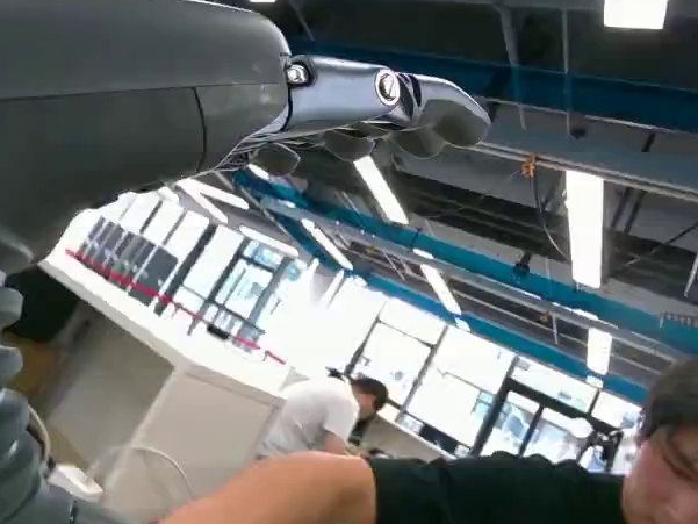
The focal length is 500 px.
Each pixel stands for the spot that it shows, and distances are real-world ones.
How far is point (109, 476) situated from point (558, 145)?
2579 millimetres

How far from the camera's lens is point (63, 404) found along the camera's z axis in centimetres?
86.9

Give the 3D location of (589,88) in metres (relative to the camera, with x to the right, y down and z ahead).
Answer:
(1.112, -0.801, 2.266)

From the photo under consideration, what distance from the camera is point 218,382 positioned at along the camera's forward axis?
595 millimetres

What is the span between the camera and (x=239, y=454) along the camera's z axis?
2.134ft

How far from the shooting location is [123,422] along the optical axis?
805mm

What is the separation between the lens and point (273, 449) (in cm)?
210.6

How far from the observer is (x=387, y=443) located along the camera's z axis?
2.667 metres

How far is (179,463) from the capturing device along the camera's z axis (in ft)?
1.889

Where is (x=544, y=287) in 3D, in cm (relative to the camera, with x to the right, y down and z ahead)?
(149.3, 19.6, 376.3)

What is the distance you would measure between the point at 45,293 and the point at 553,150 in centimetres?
242.5

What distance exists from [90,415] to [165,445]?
0.366 meters

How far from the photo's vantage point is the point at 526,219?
3.454 m

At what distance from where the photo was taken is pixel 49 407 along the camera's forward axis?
878 millimetres

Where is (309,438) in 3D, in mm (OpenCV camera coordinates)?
(-169, 760, 2136)

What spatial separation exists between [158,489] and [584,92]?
2.388 m
